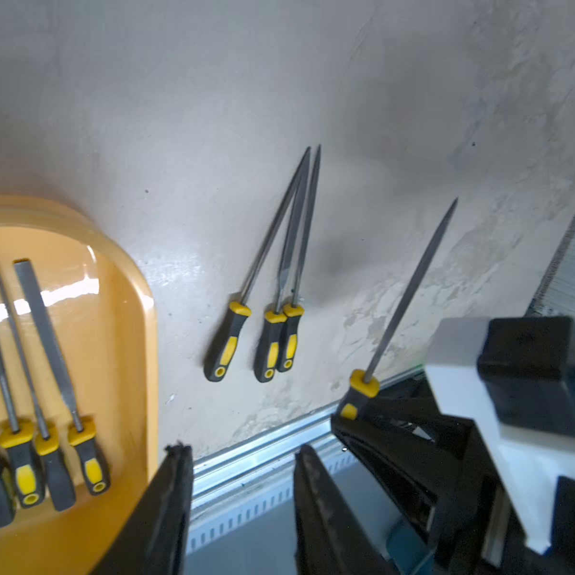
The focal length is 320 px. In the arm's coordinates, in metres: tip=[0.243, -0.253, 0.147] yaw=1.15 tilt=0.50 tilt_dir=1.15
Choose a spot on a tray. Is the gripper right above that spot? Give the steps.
Tray: at (100, 300)
Going straight down, the gripper lands at: (143, 276)
Gap right in the picture ≈ -0.026 m
Gap up in the picture ≈ -0.008 m
Picture right, in the arm's axes = (cos(yaw), sin(yaw)) = (cos(1.15), sin(1.15)) = (0.408, 0.913)
Picture up, in the arm's axes = (-sin(yaw), cos(yaw)) = (-0.913, 0.408)
Move = gap right · picture right + gap up · picture up = -0.026 · (0.408, 0.913) + (-0.008) · (-0.913, 0.408) = (-0.003, -0.027) m
New position = tip + move = (0.243, -0.253) + (-0.003, -0.027) = (0.240, -0.280) m
Length of the move = √((-0.003)² + (-0.027)²) = 0.027 m
Lined up (within 0.02 m)? 0.027 ≥ 0.02, so no
